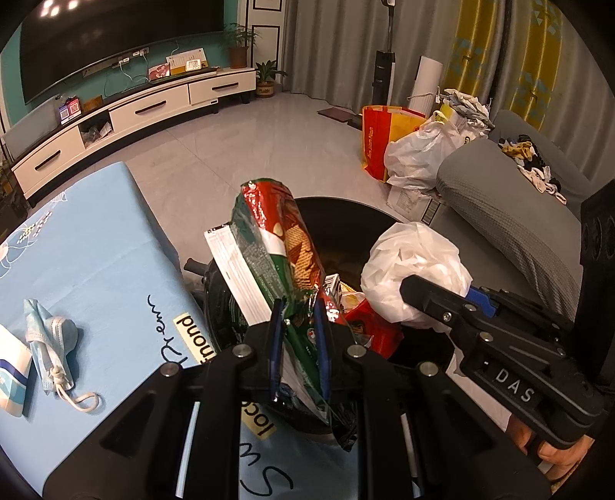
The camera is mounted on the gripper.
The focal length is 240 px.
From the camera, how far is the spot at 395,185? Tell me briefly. The depth at the spot at 395,185 is 83.7 cm.
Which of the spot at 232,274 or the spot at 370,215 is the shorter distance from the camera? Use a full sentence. Out of the spot at 232,274 and the spot at 370,215, closest to the camera is the spot at 232,274.
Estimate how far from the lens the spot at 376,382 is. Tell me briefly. The depth of the spot at 376,382 is 6.2 cm.
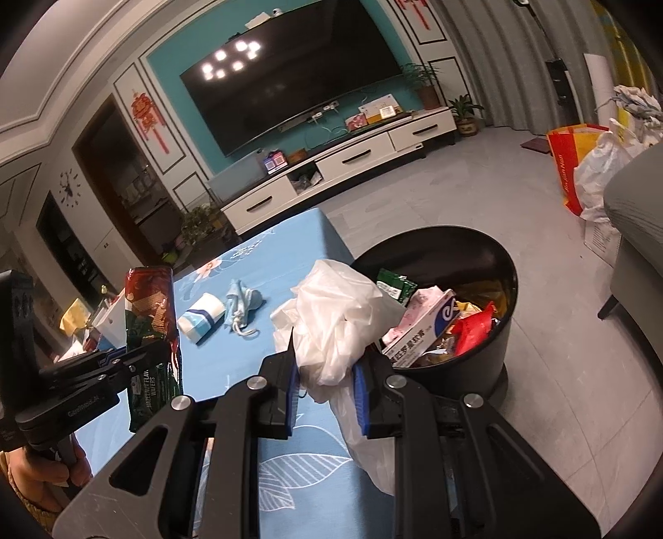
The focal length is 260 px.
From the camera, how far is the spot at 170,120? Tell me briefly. The depth at the spot at 170,120 is 167.8 cm.
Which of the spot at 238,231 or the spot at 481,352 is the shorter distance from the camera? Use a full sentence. Out of the spot at 238,231 and the spot at 481,352, closest to the camera is the spot at 481,352.
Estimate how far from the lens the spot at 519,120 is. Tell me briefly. The depth of the spot at 519,120 is 145.9 cm.
